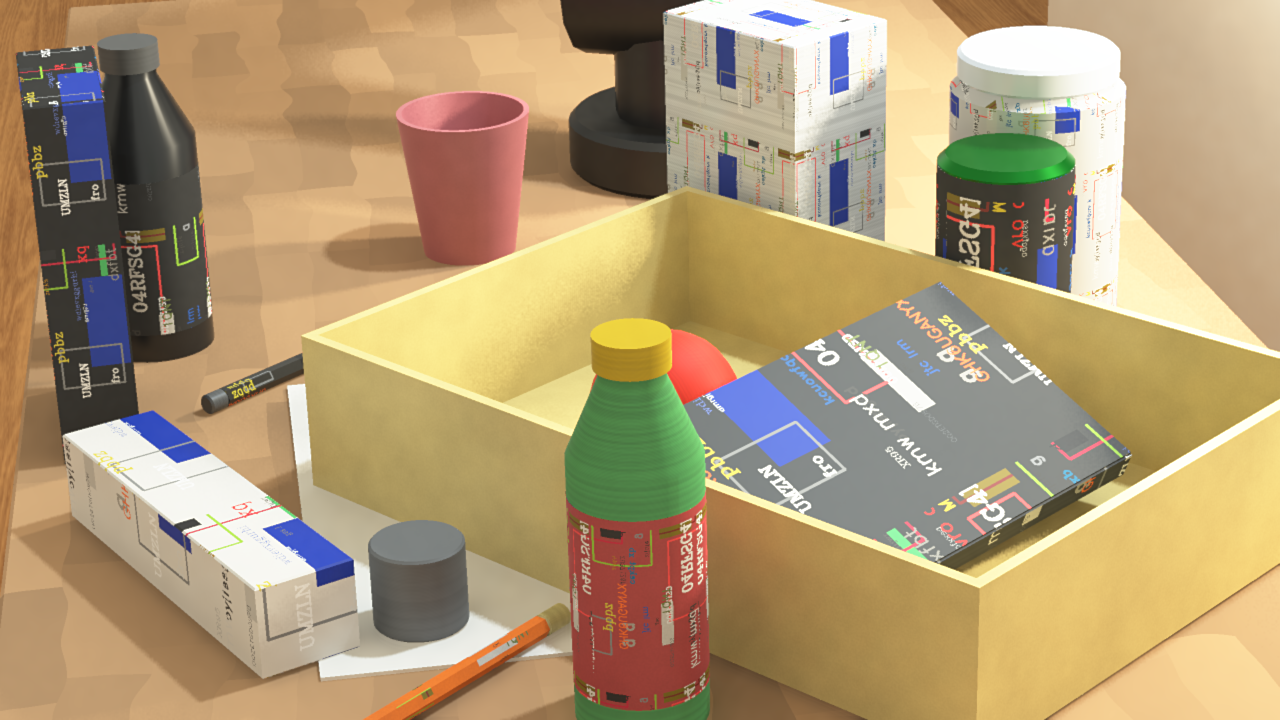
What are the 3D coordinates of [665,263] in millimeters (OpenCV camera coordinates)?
(13, -50, 1418)

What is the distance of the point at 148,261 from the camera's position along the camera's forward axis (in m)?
1.403

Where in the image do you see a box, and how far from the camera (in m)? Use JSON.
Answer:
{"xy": [78, 236], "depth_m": 1.271}

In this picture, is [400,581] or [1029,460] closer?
[400,581]

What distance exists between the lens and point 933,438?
1198 mm

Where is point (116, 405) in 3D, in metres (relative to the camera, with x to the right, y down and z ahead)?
(-0.248, 0.022, 1.306)

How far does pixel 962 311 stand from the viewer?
1.260m

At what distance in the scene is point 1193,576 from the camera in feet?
3.700

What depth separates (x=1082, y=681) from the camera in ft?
3.550

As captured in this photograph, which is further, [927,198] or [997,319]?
[927,198]

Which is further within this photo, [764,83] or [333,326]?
[764,83]

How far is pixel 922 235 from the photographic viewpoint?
5.137 ft

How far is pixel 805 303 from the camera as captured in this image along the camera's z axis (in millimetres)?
1383

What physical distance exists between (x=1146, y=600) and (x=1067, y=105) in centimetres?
32.8

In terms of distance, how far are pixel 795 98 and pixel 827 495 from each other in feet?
0.897

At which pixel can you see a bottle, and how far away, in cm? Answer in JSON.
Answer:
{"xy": [637, 536], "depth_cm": 102.7}

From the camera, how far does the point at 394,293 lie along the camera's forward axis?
1505 millimetres

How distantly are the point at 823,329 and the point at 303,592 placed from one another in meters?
0.369

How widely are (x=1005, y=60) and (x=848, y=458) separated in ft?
0.905
